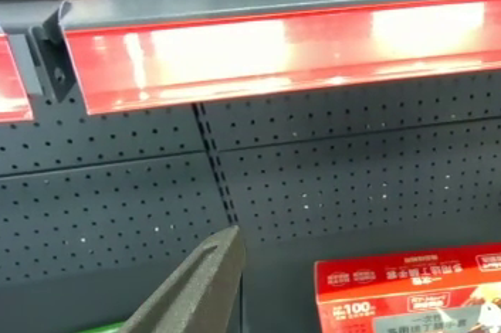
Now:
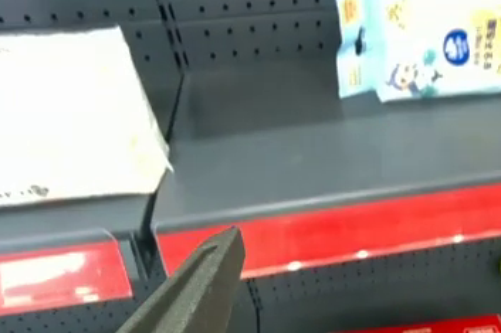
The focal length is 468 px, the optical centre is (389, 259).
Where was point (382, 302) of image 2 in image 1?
[380, 245]
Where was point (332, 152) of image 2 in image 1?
out of view
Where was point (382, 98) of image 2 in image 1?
out of view
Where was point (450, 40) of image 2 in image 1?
out of view
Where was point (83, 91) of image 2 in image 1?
out of view
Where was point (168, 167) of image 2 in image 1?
out of view
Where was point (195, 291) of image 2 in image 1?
on the gripper
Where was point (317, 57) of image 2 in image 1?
out of view
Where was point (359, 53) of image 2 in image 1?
out of view
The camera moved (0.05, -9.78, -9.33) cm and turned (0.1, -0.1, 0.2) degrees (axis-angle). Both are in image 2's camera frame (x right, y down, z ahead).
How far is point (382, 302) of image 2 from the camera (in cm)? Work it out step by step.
Same point in image 1: (380, 245)
Lens distortion: small
With the camera's turn undone = (380, 245) rotated by (-0.1, 0.1, -0.2) degrees = (381, 246)
Parallax in y = 246 − 302 = -56 px
Pixels from centre = 246 − 259 = -13 px
Depth = (focal length × move down − pixels from centre × move ahead) ÷ parallax = (468 × (-9.78) − (-13) × (-9.33)) ÷ (-56) = (-4577.04 − 121.29) ÷ (-56) = -4698.33 ÷ (-56) = 83.9 cm
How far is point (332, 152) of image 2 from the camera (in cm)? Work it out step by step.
Same point in image 1: out of view, so can't triangulate
Depth ≈ 39.6 cm
